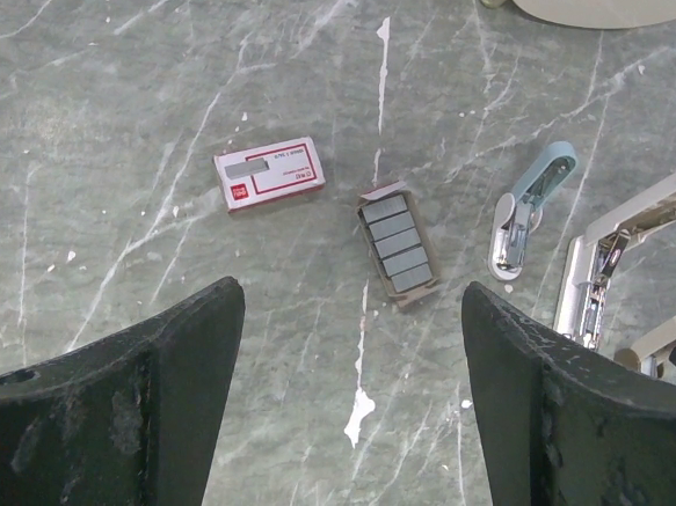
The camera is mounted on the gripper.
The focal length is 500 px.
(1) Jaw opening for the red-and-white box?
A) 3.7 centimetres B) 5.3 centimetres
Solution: A) 3.7 centimetres
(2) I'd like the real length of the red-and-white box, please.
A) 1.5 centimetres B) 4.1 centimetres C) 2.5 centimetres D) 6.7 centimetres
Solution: D) 6.7 centimetres
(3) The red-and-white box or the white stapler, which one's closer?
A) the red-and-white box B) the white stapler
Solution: A) the red-and-white box
